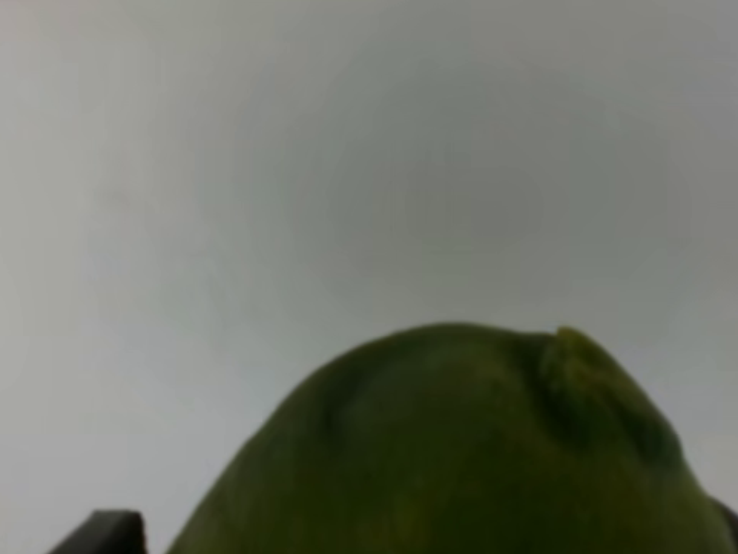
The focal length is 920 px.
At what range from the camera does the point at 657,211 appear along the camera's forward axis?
0.19m

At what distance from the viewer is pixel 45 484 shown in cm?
20.4

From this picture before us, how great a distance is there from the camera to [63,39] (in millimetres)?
177

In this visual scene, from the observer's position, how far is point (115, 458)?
0.20 metres

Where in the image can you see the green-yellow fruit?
(450,527)

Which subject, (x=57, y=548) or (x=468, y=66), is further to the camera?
(x=468, y=66)

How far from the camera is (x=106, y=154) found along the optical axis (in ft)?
0.60

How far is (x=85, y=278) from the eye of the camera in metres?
0.19

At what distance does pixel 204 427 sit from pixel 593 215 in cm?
9.4

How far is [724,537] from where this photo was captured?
10.1cm

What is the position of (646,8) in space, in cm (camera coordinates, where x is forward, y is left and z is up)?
(17.7, -5.2, 5.0)

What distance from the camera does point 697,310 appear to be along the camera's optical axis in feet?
0.64

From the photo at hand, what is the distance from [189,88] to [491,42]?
5.8 centimetres

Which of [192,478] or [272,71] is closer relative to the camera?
[272,71]

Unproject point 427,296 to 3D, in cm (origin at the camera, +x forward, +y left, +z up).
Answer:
(19.3, -1.2, -0.4)

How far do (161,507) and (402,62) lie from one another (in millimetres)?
110

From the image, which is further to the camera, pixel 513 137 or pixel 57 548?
pixel 513 137

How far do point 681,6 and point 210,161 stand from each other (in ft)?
0.31
